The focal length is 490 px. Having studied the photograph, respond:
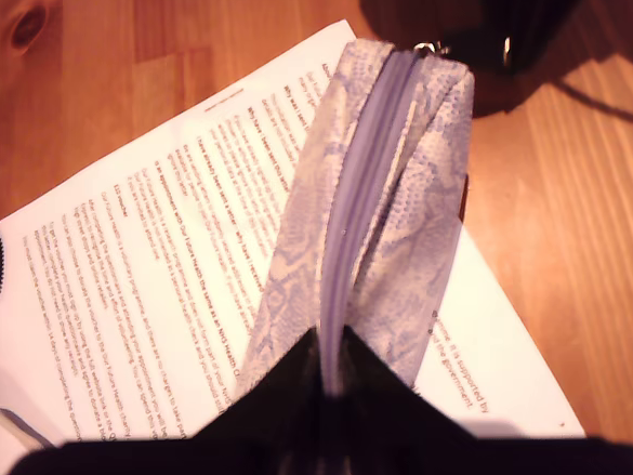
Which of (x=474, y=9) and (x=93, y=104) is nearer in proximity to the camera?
(x=474, y=9)

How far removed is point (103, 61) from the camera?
0.269m

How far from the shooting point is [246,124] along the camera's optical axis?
236 mm

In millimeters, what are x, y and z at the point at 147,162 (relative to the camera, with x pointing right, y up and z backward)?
(-85, 38, -246)

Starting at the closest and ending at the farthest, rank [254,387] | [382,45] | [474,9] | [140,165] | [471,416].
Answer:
[254,387] → [382,45] → [471,416] → [474,9] → [140,165]

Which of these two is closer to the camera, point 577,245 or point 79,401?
point 577,245

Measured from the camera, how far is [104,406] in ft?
0.729

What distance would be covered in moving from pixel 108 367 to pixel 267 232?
9.7 centimetres

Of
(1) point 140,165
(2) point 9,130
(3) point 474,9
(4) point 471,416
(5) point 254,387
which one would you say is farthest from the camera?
(2) point 9,130

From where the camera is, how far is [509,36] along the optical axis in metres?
0.175

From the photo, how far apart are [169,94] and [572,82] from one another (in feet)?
0.617

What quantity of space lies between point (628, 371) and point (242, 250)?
6.15 inches

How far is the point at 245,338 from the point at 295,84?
0.120m

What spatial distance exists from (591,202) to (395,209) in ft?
0.311

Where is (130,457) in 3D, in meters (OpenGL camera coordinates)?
(-0.021, -0.025, -0.056)

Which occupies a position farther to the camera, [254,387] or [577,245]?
[577,245]

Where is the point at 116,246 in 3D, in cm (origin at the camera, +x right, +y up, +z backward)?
(-9.8, -0.4, -24.0)

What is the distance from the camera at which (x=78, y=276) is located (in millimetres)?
242

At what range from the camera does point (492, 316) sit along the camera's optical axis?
188 mm

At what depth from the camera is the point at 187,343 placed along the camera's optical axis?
0.218 m

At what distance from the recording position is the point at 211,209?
0.230m

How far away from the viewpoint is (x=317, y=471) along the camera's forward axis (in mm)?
113

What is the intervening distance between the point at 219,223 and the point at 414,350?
10.8 cm
